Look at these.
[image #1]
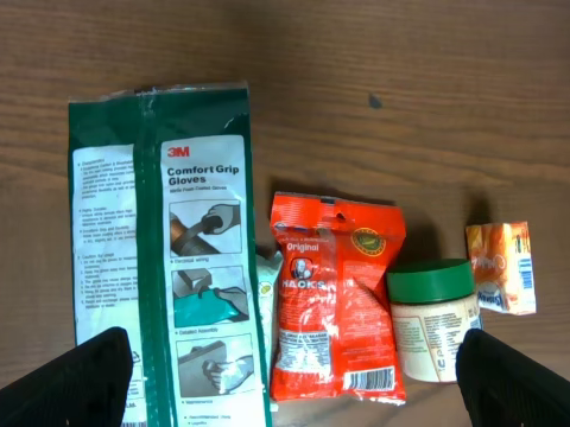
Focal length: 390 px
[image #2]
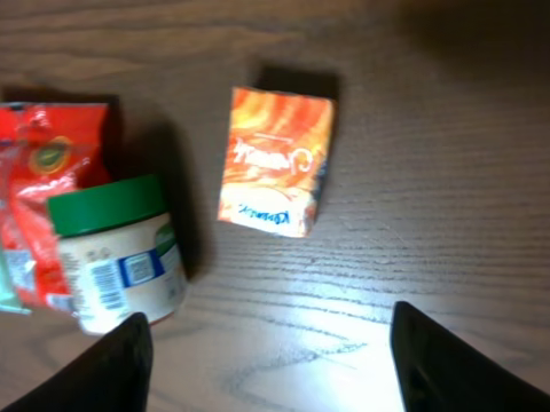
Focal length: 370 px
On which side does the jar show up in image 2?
Left
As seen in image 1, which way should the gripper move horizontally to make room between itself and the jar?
Left
